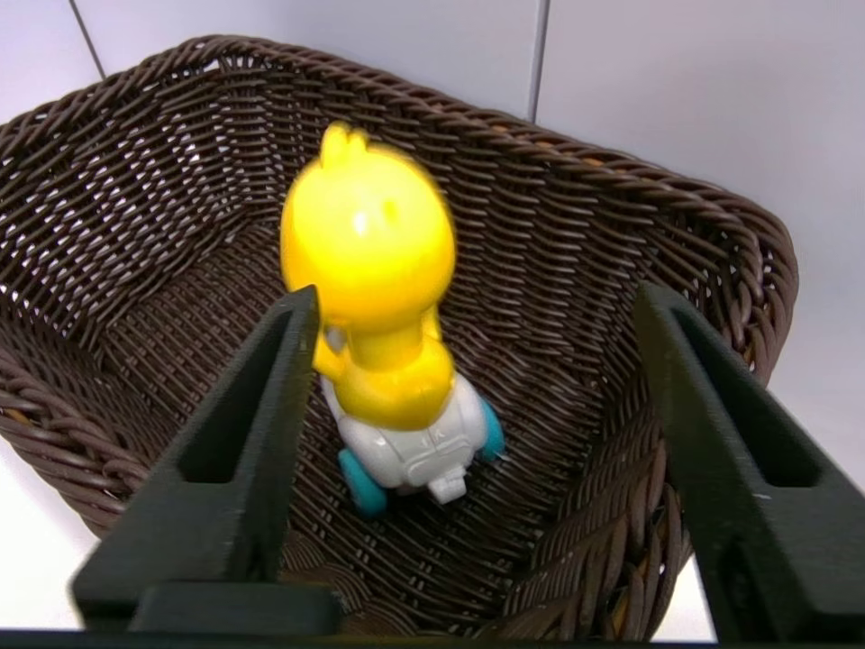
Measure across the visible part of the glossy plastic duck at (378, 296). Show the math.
True size ≈ 13.1 cm
Edge pixels: (337, 124), (425, 488)
Size in pixels = √((425 − 337)² + (488 − 124)²) = 374 px
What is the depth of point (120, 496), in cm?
13.9
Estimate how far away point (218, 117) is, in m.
0.31
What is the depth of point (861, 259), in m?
0.18
